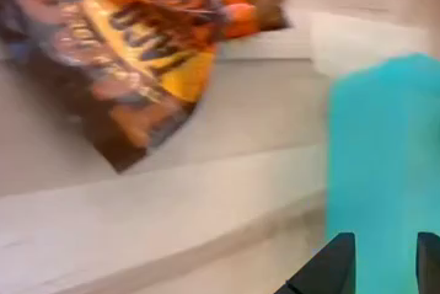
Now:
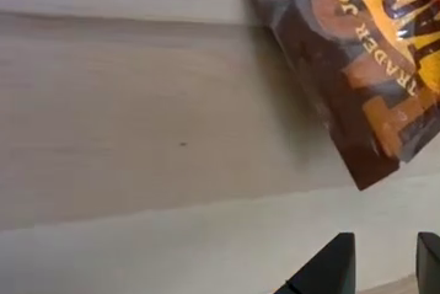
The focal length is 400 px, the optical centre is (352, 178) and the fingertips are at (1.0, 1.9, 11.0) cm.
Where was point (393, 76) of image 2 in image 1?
[134, 89]
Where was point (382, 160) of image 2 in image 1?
[133, 150]
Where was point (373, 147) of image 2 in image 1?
[122, 141]
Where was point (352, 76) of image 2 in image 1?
[96, 92]
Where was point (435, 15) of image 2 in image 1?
[168, 43]
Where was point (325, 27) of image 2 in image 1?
[66, 58]
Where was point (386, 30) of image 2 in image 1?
[128, 56]
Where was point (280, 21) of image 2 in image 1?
[26, 55]
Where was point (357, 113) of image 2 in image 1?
[103, 118]
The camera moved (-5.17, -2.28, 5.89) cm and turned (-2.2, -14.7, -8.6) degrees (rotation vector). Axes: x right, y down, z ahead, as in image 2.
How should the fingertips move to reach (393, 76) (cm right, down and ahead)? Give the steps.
In image 1: (134, 89)
Lens distortion: small
Corrected for the turn = (134, 89) rotated by (2.2, 14.7, 8.6) degrees = (266, 60)
Parallax in x = 266 - 393 = -127 px
Pixels from centre = 266 - 352 = -86 px
Depth = (focal length * move right - pixels from centre * move ahead) / parallax = (400 * (-5.17) - (-86) * 5.89) / (-127) = (-2068 - (-506.54)) / (-127) = -1561.46 / (-127) = 12.3 cm
Right of the camera = (x - centre x) * depth / focal length = (393 - 352) * 12.3 / 400 = 1.3 cm
Down from the camera = (y - centre y) * depth / focal length = (76 - 178) * 12.3 / 400 = -3.1 cm
From the fingertips = (right, down, depth) - fingertips = (1.3, -3.1, 12.3) - (1.0, 1.9, 11.0) = (0.3, -5.0, 1.3) cm
Would the fingertips close on that exact spot? no
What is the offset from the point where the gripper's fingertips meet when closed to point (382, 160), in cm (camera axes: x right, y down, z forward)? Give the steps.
In image 1: (133, 150)
Lens distortion: small
Corrected for the turn = (133, 150) rotated by (2.2, 14.7, 8.6) degrees = (258, 116)
Parallax in x = 258 - 382 = -124 px
Pixels from centre = 258 - 352 = -94 px
Depth = (focal length * move right - pixels from centre * move ahead) / parallax = (400 * (-5.17) - (-94) * 5.89) / (-124) = (-2068 - (-553.66)) / (-124) = -1514.34 / (-124) = 12.2 cm
Right of the camera = (x - centre x) * depth / focal length = (382 - 352) * 12.2 / 400 = 0.9 cm
Down from the camera = (y - centre y) * depth / focal length = (160 - 178) * 12.2 / 400 = -0.5 cm
From the fingertips = (right, down, depth) - fingertips = (0.9, -0.5, 12.2) - (1.0, 1.9, 11.0) = (-0.1, -2.4, 1.2) cm
Would the fingertips close on that exact spot? no
